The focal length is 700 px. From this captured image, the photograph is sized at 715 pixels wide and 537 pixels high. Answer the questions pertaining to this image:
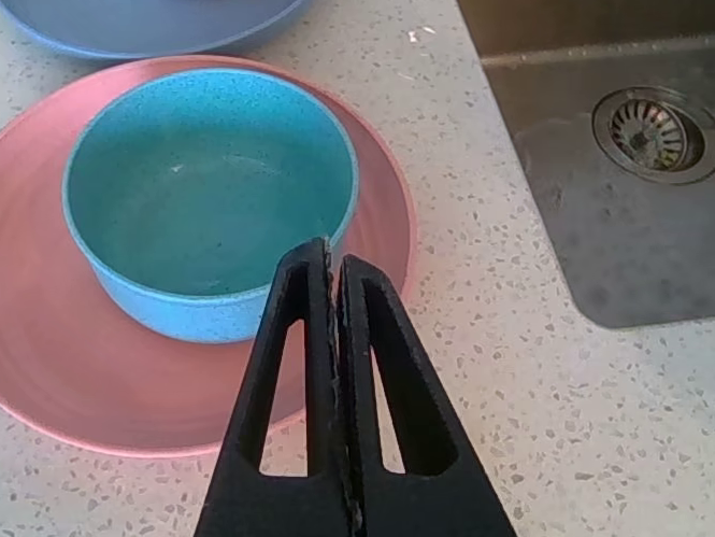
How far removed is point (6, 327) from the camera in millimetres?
262

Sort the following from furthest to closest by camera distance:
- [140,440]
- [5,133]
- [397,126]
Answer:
[397,126], [5,133], [140,440]

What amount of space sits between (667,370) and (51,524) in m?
0.252

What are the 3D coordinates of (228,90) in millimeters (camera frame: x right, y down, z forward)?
(-54, -74, 288)

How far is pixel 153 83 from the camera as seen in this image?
280 mm

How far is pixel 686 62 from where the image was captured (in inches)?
28.68

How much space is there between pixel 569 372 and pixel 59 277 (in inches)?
8.57

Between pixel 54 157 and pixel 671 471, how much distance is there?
293mm

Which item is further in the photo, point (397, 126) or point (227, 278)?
point (397, 126)

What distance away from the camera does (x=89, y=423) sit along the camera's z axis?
24.3cm

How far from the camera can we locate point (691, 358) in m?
0.305

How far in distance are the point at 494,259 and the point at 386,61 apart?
0.132 meters

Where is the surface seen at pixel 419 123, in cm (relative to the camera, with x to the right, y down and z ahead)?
(2.9, -7.3, 36.1)

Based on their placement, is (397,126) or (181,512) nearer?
(181,512)

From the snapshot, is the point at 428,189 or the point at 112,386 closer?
the point at 112,386

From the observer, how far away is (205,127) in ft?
0.984

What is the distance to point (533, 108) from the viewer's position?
0.678 m

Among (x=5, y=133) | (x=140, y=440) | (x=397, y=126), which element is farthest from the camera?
(x=397, y=126)

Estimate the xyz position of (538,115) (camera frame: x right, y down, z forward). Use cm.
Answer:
(16.1, -13.9, 67.2)

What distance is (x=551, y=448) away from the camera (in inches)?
10.94

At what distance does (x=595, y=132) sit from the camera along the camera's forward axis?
26.20 inches

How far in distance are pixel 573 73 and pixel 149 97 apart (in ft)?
1.723

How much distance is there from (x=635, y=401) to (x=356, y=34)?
236 mm
